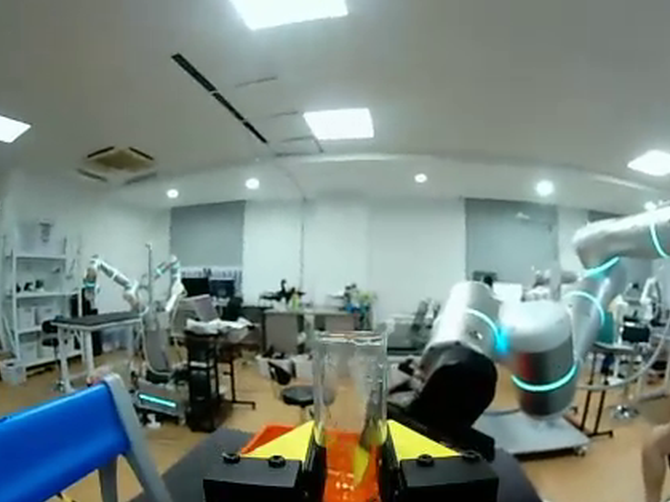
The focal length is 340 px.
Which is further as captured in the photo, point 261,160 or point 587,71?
point 261,160

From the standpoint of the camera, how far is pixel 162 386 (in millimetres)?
2222

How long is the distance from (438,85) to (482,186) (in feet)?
8.289

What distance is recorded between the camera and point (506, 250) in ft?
16.403

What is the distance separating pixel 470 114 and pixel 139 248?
5371 millimetres

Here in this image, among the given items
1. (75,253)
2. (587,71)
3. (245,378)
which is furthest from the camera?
(75,253)

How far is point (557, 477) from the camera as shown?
1.350 metres

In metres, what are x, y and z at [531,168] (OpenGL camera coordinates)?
(2.316, 1.062, -3.507)

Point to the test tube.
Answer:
(349, 426)

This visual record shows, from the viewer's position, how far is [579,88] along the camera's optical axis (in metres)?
1.898

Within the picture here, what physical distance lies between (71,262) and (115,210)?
125.1cm

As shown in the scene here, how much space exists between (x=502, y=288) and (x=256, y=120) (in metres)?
4.236

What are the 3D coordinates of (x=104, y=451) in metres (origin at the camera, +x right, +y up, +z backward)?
(-0.211, -0.168, -0.212)

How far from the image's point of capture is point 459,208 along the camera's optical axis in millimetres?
5155

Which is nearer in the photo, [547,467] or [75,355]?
[547,467]

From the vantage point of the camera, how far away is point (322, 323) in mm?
4108

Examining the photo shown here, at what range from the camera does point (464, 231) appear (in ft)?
16.762

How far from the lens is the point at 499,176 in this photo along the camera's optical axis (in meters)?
3.970
